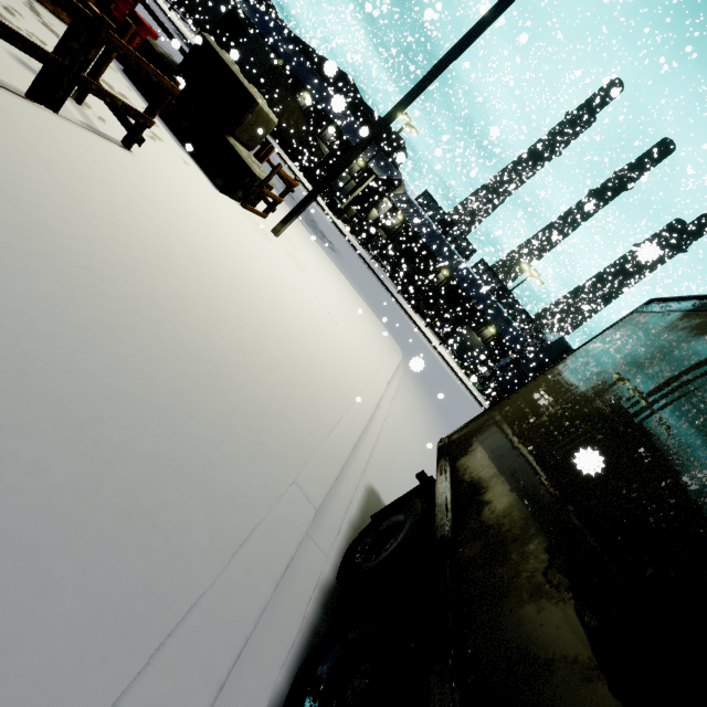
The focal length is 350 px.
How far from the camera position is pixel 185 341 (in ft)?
10.6

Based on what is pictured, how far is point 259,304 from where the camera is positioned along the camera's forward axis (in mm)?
5133

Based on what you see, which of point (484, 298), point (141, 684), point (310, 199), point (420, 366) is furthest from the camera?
point (484, 298)

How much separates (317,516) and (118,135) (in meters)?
6.31

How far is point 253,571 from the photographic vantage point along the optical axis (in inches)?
87.8

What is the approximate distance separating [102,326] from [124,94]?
721 cm

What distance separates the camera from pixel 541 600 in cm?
158

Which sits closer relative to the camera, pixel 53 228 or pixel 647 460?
pixel 647 460

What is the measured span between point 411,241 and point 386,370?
40.9 m

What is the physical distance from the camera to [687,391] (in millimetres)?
2129

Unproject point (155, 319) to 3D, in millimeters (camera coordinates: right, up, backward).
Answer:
(-1732, 294, -3088)

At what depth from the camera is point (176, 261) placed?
403 centimetres

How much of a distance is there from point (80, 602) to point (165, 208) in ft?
15.1

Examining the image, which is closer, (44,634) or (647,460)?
(44,634)

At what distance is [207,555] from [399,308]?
25659 mm

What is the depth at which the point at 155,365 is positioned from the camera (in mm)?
2752

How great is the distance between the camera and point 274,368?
424 cm

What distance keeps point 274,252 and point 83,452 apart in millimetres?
6419

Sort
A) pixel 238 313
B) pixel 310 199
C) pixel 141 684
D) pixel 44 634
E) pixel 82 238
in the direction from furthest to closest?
1. pixel 310 199
2. pixel 238 313
3. pixel 82 238
4. pixel 141 684
5. pixel 44 634

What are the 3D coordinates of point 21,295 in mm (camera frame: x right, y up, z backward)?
(-2093, 366, -2229)

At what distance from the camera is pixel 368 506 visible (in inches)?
176

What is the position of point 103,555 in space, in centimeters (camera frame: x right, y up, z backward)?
(-119, -96, -169)

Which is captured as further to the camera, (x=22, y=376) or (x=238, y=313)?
(x=238, y=313)
